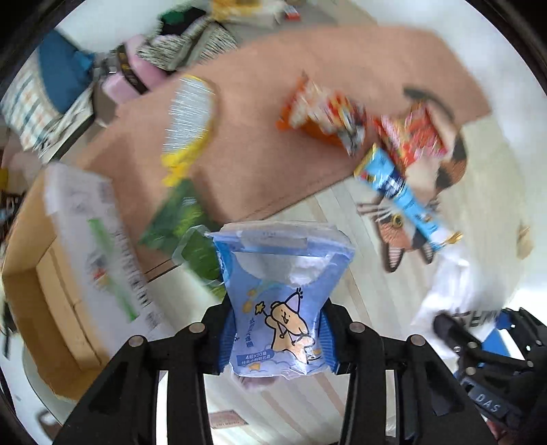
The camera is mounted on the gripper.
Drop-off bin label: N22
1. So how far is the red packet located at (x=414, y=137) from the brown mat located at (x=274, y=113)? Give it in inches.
6.3
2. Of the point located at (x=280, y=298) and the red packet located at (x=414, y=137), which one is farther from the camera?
red packet
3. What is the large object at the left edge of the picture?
An open cardboard box
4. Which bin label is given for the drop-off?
The drop-off bin label is N22.
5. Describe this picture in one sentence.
A black gripper holds a white and blue packet with a cartoon bear on it above a surface scattered with colourful wrappers.
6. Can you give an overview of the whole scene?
Several colourful packets and wrappers lie on a brown and pale surface, with an open cardboard box on the left. Black gripper fingers at the bottom hold a packet with a cartoon bear on it, and another black gripper reaches in from the lower right.
